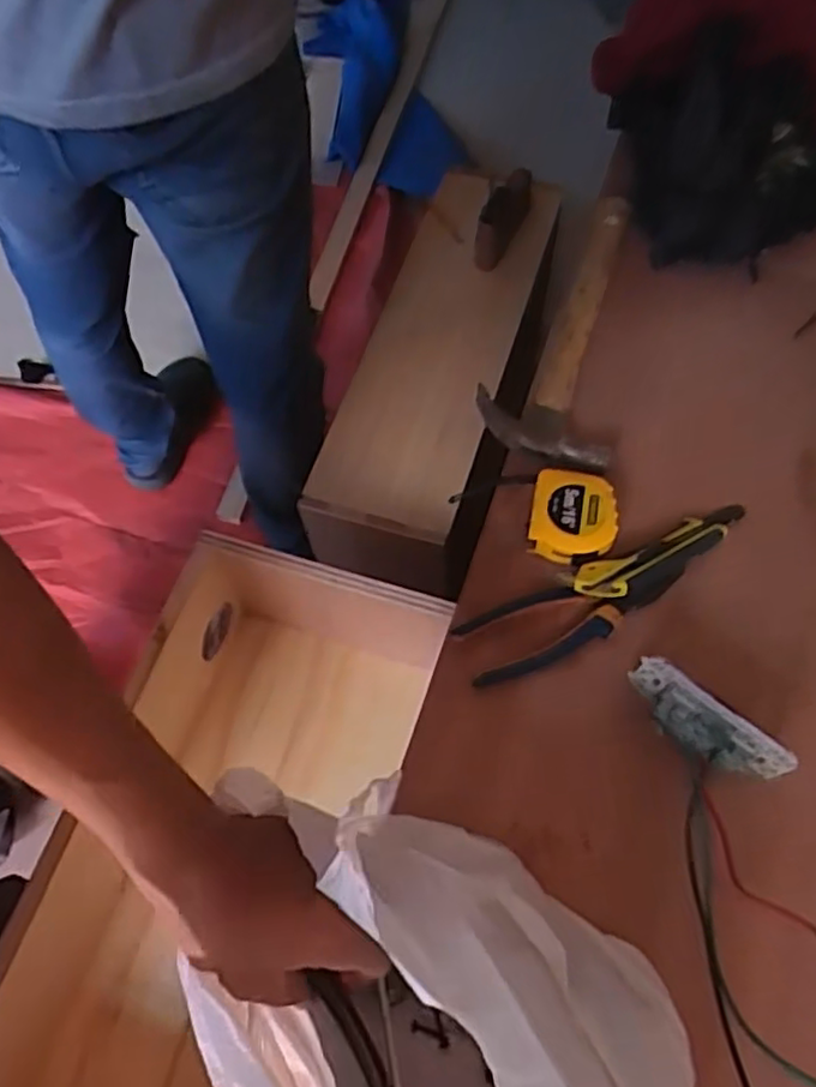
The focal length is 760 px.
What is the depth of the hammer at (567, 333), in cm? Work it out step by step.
Edge pixels: (610, 199), (593, 470)
Actual size across the view: about 25.0 cm
Size in the image = sqrt((610 - 593)^2 + (470 - 199)^2) = 272 px
Distance from the camera = focal length * actual size / size in the image = 760 * 25.0 / 272 = 69.9 cm
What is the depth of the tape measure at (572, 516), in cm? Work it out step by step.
Edge pixels: (565, 469), (565, 565)
Actual size across the view: about 7.7 cm
Size in the image = 565 - 469 = 96 px
Distance from the camera = focal length * actual size / size in the image = 760 * 7.7 / 96 = 61.0 cm
